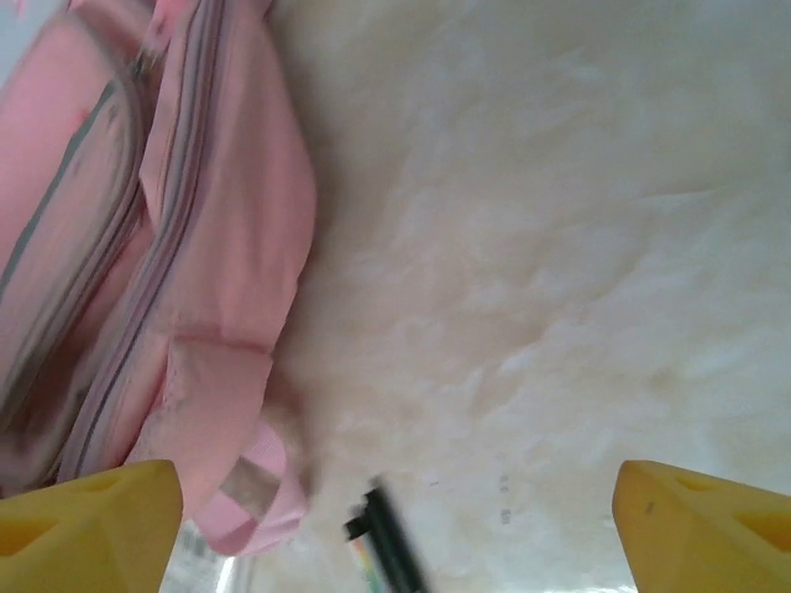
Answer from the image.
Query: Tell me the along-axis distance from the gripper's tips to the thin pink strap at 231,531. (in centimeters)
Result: Estimated 8.6 centimeters.
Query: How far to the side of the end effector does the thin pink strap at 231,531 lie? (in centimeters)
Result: 7.6 centimeters left, approximately.
